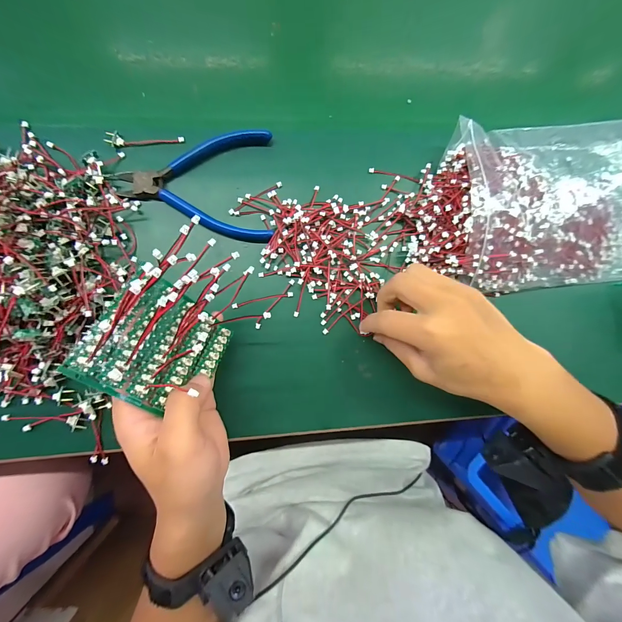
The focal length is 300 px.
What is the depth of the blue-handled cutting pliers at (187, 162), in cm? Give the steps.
Edge pixels: (110, 176), (272, 234)
True span parallel to the image plane ≈ 16.0 cm
Span in pixels = sqrt((272 - 110)^2 + (234 - 176)^2) = 172 px
Distance = focal length * true span / span in pixels = 300 * 16.0 / 172 = 27.9 cm
